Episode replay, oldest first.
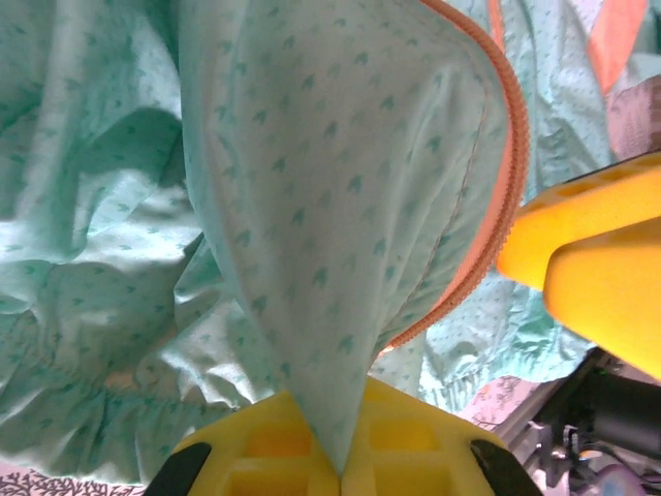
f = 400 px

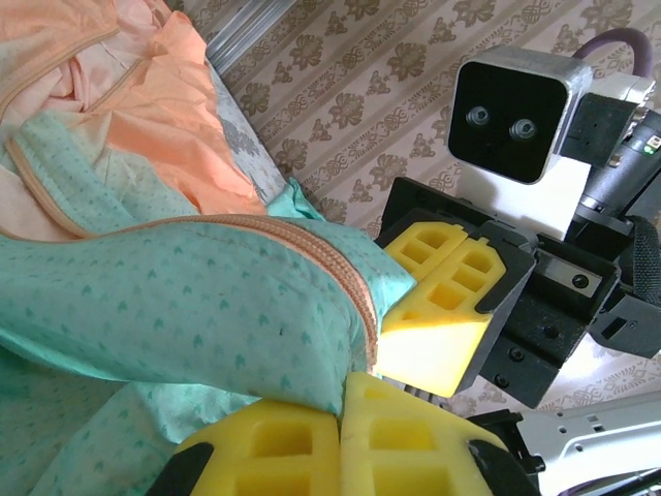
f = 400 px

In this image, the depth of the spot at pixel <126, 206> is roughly 0.29 m.
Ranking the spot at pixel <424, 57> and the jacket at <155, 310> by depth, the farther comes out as the spot at pixel <424, 57>.
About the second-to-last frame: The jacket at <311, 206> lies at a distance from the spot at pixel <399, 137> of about 0.02 m.
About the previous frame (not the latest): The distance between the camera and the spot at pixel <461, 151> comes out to 0.08 m.
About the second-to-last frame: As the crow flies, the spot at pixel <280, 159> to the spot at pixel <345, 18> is 0.03 m.
